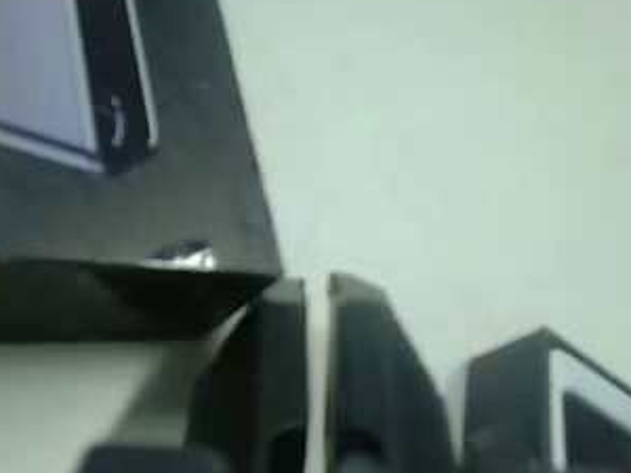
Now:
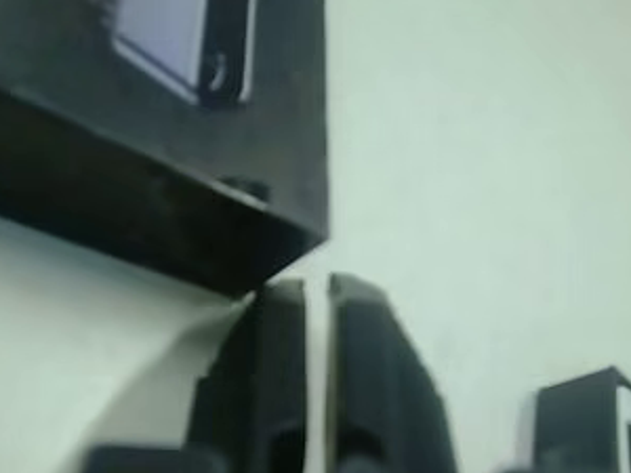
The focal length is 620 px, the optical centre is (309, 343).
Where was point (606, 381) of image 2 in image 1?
[538, 344]
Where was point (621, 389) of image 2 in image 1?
[555, 352]
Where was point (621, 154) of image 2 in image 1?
[570, 80]
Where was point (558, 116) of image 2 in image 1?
[490, 42]
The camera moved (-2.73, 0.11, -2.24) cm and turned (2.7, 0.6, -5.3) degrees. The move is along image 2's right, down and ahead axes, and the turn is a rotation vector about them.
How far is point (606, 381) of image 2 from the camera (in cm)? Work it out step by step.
In image 1: (538, 344)
Lens distortion: small
With the camera's turn undone = (538, 344) rotated by (-2.7, -0.6, 5.3) degrees = (529, 394)
Disparity in x = 529 - 606 = -77 px
Pixels from centre = 529 - 309 = 220 px
Depth = (focal length * move right - pixels from centre * move ahead) / disparity = (620 * (-2.73) - 220 * (-2.24)) / (-77) = (-1692.6 - (-492.8)) / (-77) = -1199.8 / (-77) = 15.6 cm
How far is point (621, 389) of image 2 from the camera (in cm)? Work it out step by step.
In image 1: (555, 352)
Lens distortion: small
With the camera's turn undone = (555, 352) rotated by (-2.7, -0.6, 5.3) degrees = (545, 404)
Disparity in x = 545 - 621 = -76 px
Pixels from centre = 545 - 309 = 236 px
Depth = (focal length * move right - pixels from centre * move ahead) / disparity = (620 * (-2.73) - 236 * (-2.24)) / (-76) = (-1692.6 - (-528.64)) / (-76) = -1163.96 / (-76) = 15.3 cm
